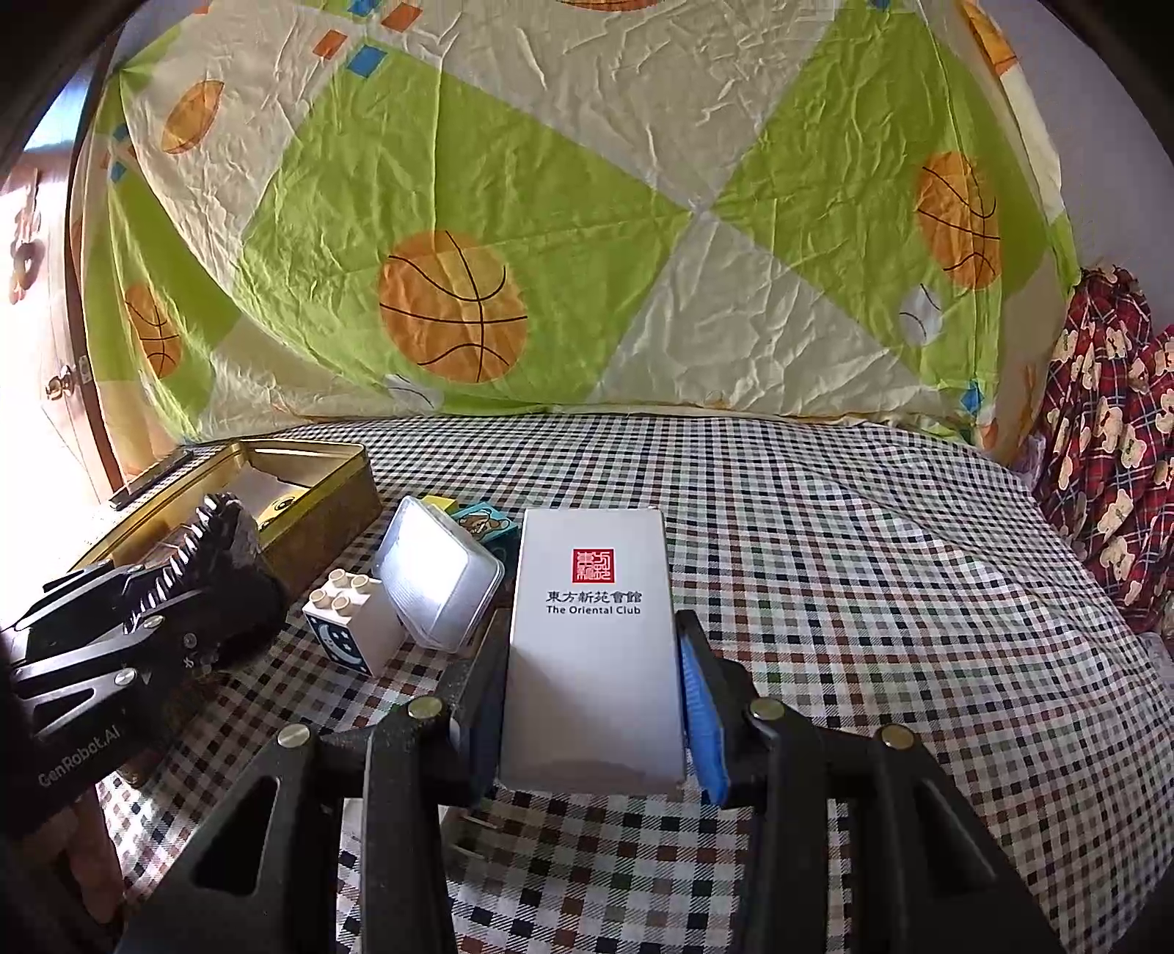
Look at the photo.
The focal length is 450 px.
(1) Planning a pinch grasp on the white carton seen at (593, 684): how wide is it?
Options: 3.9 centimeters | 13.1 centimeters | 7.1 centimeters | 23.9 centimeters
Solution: 3.9 centimeters
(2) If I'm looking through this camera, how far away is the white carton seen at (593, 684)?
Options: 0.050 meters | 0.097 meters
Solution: 0.097 meters
